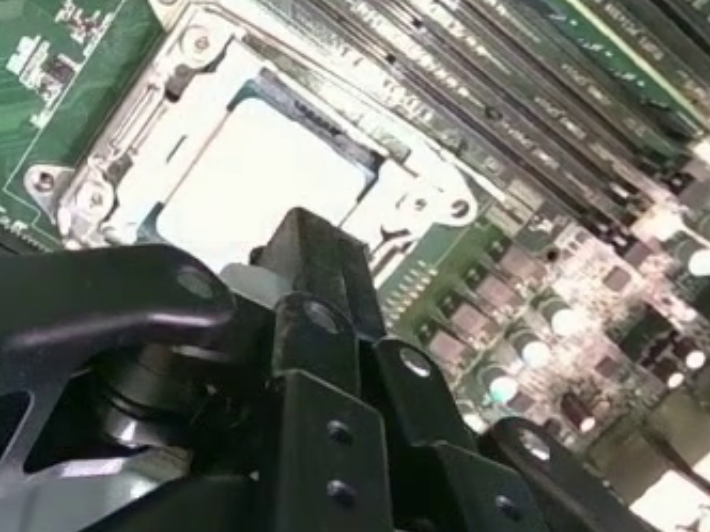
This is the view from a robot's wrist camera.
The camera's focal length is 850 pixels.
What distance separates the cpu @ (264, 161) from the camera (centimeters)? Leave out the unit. 21.2
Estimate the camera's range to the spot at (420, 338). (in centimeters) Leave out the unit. 25.0
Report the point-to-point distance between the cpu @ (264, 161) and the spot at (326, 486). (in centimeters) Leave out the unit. 14.0
